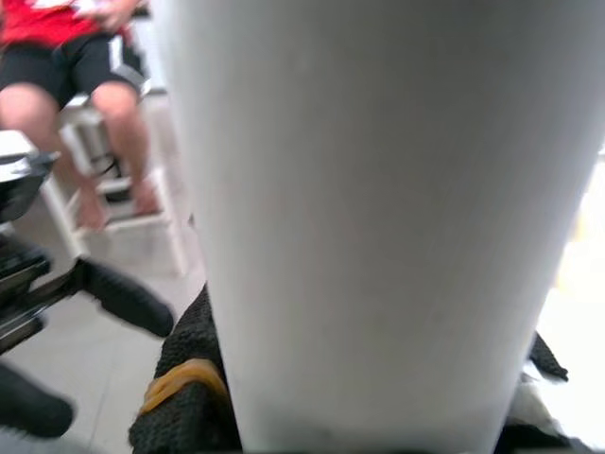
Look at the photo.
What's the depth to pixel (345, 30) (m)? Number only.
0.039
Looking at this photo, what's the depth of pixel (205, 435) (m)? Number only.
0.063
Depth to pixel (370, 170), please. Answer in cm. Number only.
4.4
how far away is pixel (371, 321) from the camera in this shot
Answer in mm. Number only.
54
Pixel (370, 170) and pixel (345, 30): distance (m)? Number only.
0.015
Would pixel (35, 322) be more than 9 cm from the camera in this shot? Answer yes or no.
Yes
